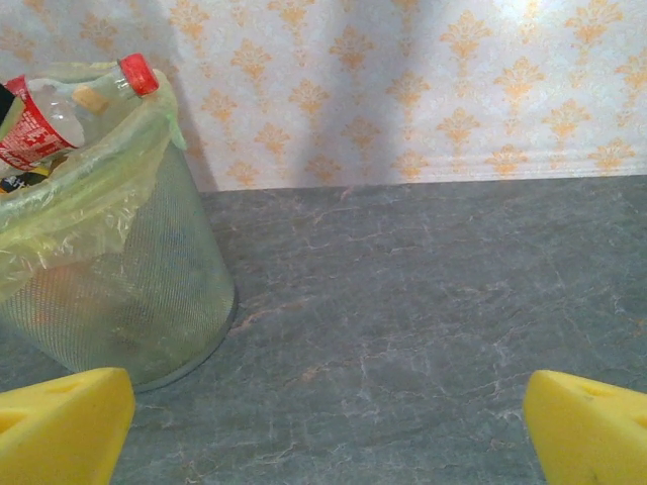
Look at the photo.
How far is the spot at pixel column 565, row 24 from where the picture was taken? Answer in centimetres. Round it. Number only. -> 46
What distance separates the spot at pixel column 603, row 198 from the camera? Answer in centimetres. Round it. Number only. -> 55
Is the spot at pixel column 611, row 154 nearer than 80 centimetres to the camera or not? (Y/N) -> Y
